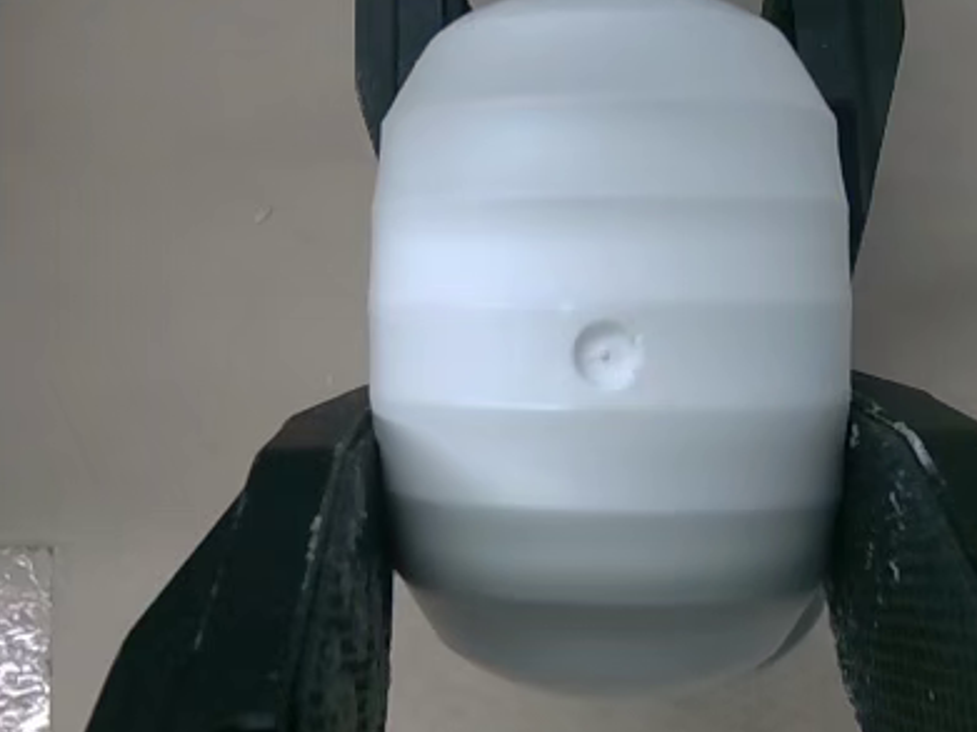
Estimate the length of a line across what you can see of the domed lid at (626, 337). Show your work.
Physical size ≈ 4.2 cm
Edges: (371, 337), (848, 337)
Apparent size = 848 − 371 = 477 px
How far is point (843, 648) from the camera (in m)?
0.088
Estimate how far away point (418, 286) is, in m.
0.086
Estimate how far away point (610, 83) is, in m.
0.084
